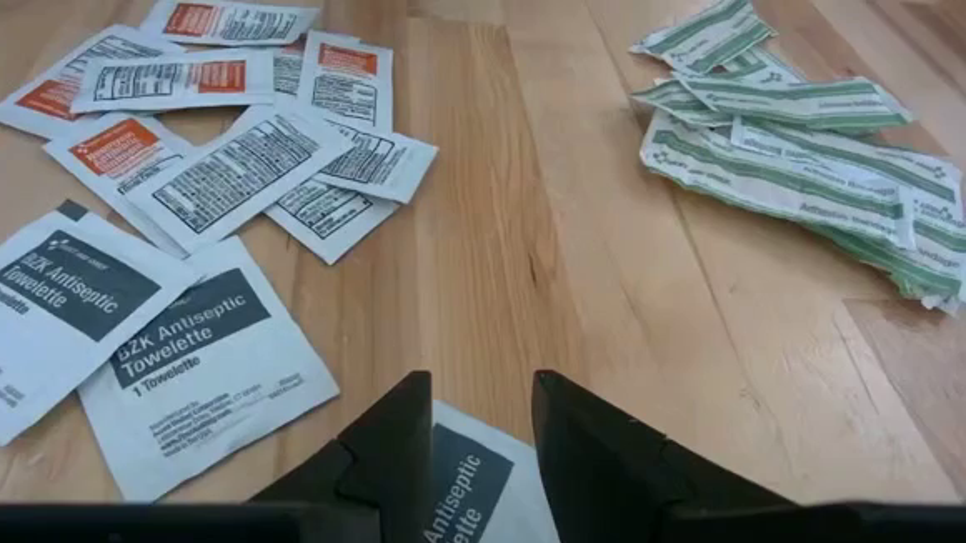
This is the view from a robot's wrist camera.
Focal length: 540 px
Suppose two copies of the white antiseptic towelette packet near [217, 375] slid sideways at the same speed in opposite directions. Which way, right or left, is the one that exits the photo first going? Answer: left
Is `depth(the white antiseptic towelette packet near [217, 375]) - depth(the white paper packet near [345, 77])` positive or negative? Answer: negative
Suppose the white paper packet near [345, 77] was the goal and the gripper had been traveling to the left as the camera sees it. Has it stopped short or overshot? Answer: stopped short
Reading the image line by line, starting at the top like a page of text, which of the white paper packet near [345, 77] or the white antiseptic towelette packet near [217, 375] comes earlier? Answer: the white paper packet
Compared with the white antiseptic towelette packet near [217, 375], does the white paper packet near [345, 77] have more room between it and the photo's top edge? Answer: no
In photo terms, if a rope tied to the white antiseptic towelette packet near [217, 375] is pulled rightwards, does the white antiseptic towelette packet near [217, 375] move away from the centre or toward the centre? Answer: toward the centre
